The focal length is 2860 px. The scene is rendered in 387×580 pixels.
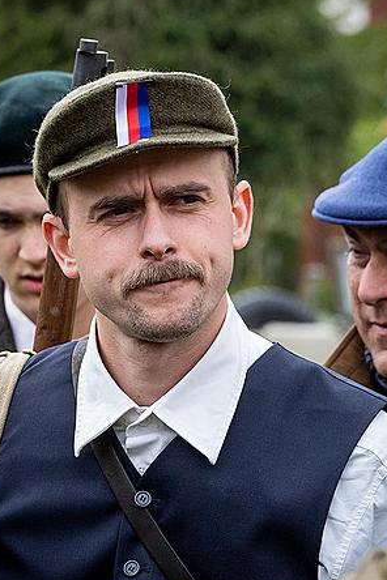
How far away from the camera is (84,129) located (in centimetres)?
574

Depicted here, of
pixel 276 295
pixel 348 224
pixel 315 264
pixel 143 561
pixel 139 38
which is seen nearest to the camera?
pixel 143 561

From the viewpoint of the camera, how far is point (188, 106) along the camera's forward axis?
18.7 feet

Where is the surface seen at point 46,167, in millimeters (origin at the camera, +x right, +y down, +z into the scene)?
(-309, -257, 6010)

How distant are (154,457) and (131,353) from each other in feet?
1.04

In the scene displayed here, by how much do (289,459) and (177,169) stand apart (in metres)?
0.63

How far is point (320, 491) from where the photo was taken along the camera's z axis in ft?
17.9

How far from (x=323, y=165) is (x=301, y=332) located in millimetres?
20134

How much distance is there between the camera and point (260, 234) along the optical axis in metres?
45.6

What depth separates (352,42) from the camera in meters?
61.6

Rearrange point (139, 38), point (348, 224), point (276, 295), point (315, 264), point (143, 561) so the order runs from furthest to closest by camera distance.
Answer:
point (315, 264) → point (139, 38) → point (276, 295) → point (348, 224) → point (143, 561)

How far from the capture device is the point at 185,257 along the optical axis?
5605mm

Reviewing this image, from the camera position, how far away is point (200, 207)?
5735mm

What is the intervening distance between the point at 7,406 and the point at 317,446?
2.63 feet

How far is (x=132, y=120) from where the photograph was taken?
18.5 ft

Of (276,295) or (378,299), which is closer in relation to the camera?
(378,299)

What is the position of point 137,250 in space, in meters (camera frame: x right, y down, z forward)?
(-0.11, -0.08, 5.64)

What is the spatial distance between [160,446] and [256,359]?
360mm

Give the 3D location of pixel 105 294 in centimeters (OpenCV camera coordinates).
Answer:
(-18, 1, 575)

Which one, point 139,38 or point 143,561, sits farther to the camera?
point 139,38

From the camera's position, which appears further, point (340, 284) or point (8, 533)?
point (340, 284)

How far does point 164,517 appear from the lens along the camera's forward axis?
217 inches

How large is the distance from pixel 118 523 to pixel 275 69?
34.7 m
